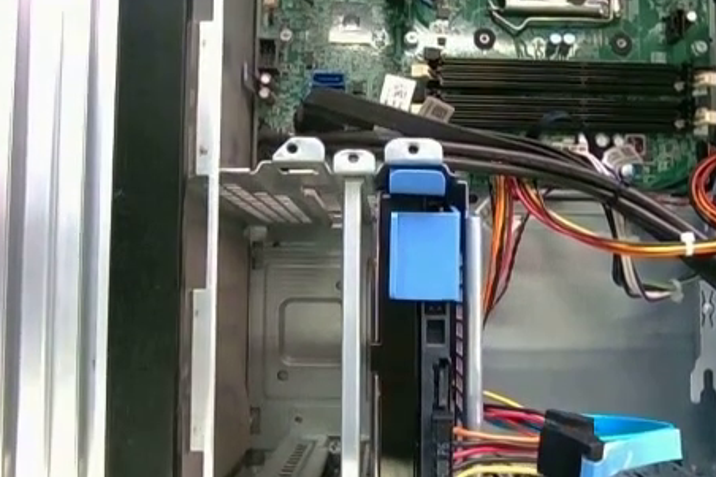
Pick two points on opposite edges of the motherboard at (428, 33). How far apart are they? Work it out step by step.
Physical span ≈ 24.4 cm
Edge pixels: (258, 33), (708, 33)
Span in pixels = 708 - 258 = 450 px
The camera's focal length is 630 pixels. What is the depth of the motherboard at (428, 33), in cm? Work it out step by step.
Depth = focal length * physical span / span in pixels = 630 * 24.4 / 450 = 34.2 cm
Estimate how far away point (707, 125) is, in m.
0.324
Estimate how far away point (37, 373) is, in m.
0.332
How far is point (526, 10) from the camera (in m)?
0.333
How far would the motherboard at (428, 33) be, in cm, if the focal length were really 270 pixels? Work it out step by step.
Depth = focal length * physical span / span in pixels = 270 * 24.4 / 450 = 14.6 cm
